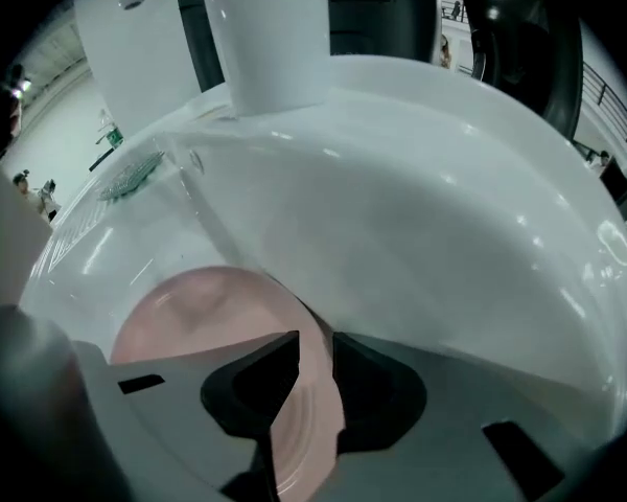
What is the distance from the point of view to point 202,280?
17.8 centimetres

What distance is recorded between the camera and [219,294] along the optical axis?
178 mm

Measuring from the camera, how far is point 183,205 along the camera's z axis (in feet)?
0.715

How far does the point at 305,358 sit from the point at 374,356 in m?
0.090

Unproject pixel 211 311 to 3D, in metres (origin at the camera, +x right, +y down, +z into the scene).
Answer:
(-0.129, 0.076, 0.172)

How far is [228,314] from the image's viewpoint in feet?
0.563

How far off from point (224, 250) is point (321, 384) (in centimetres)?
19.2

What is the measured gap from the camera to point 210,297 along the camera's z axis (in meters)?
0.176

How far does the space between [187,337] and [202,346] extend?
0.94 inches

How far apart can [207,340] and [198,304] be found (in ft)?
0.153

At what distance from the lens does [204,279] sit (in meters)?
0.179

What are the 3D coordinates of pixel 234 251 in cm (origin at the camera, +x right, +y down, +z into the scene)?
(-9.9, 0.1, 18.6)

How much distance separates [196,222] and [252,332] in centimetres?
19.0

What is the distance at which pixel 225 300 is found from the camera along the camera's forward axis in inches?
6.97

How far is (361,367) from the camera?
6.8 centimetres

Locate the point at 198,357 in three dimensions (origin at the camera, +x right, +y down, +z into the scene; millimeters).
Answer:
(-145, 133, 149)

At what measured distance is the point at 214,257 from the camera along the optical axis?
0.199m

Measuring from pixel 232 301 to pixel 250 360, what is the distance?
0.133 meters
